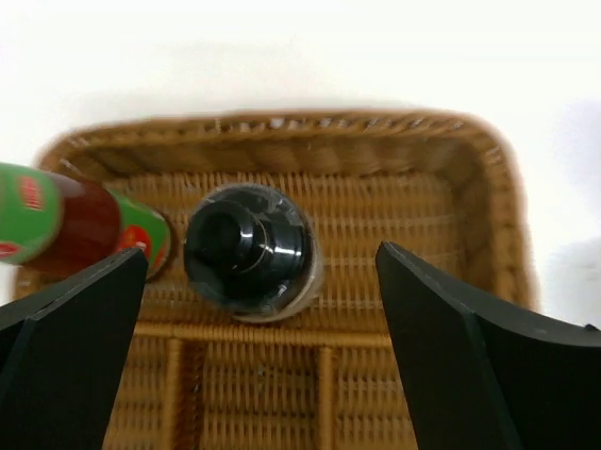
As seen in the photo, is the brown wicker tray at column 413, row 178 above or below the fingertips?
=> Above.
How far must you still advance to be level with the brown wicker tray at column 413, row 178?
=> 111mm.
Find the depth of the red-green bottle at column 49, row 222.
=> 171mm.
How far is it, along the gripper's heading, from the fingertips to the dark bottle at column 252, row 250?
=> 9mm.
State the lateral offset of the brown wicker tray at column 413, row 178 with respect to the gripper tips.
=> Right: 99mm.
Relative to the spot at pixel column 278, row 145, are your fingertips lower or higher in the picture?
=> Lower.
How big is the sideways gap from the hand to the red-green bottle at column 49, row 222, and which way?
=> Left: 88mm.
